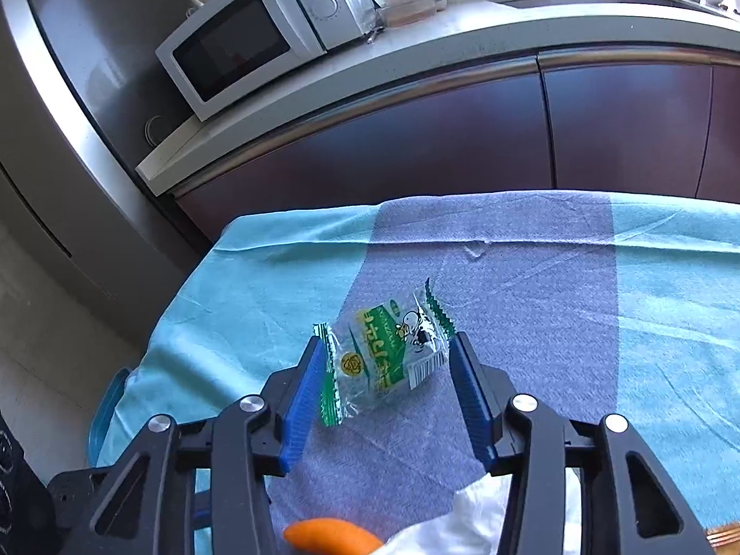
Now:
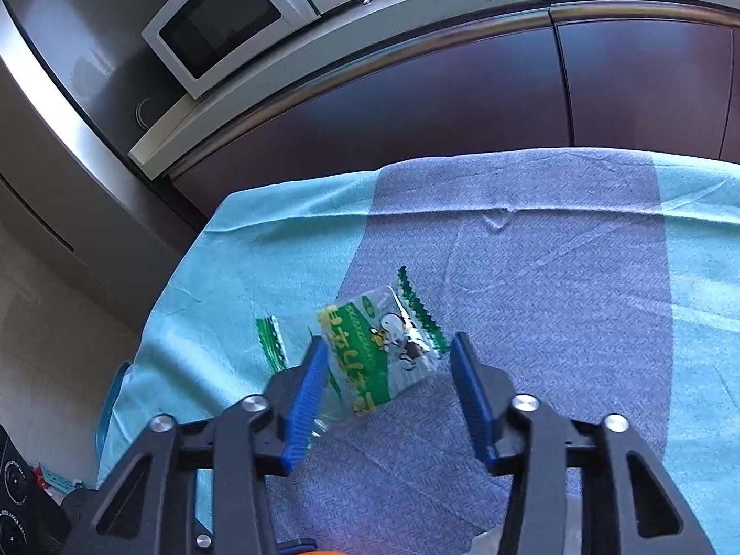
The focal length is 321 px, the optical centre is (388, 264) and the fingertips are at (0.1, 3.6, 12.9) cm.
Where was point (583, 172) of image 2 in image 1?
[548, 211]
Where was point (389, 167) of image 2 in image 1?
[387, 203]
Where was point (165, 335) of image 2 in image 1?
[176, 340]
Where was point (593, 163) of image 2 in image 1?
[558, 204]
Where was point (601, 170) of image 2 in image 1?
[564, 209]
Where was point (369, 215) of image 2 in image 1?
[370, 244]
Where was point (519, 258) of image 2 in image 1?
[492, 280]
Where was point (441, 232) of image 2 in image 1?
[430, 259]
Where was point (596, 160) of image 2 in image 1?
[560, 200]
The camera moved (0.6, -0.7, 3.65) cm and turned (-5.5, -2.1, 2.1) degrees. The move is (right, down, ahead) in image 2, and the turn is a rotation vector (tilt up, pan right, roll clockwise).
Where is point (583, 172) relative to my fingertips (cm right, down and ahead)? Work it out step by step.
Same point in image 1: (548, 211)
Lens distortion: too large to triangulate
Estimated depth ≈ 14.2 cm
Right of the camera ≈ 10.3 cm
Down from the camera ≈ -4.9 cm
From the fingertips = (right, down, depth) − fingertips = (10.3, -4.9, 14.2) − (0.1, 3.6, 12.9) = (10.2, -8.5, 1.3) cm
Would the fingertips close on that exact spot? no
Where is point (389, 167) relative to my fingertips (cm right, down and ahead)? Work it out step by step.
Same point in image 1: (387, 203)
Lens distortion: small
Without the rotation = (387, 203) rotated by (5.5, 2.1, -2.1) degrees = (396, 170)
Parallax in x = 396 − 389 = 7 px, too small to triangulate
Estimated depth ≈ 21.0 cm
Right of the camera ≈ 0.1 cm
Down from the camera ≈ -6.5 cm
From the fingertips = (right, down, depth) − fingertips = (0.1, -6.5, 21.0) − (0.1, 3.6, 12.9) = (0.0, -10.1, 8.1) cm
Would the fingertips close on that exact spot? no
